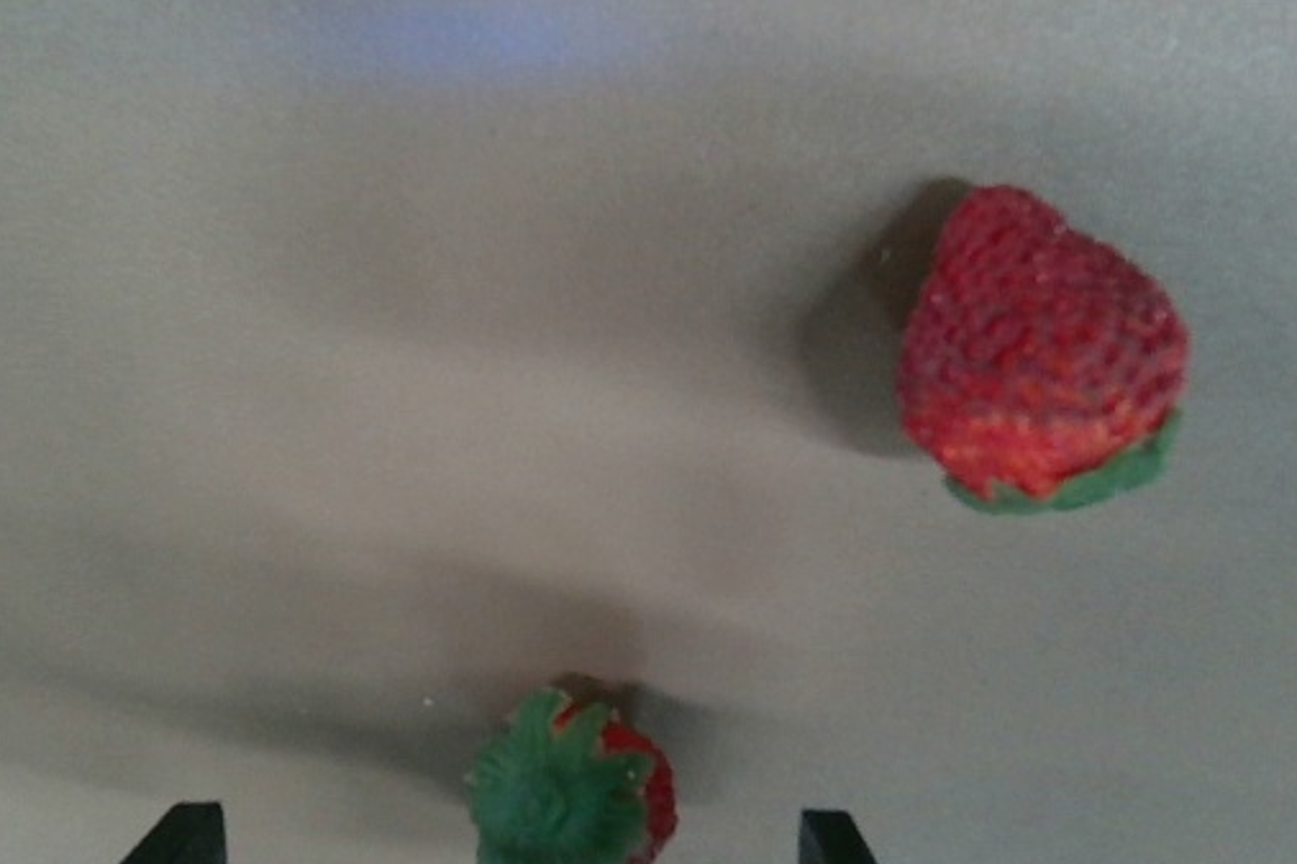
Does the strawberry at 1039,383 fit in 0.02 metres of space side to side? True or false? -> false
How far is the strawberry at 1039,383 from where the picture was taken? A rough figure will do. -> 11 centimetres
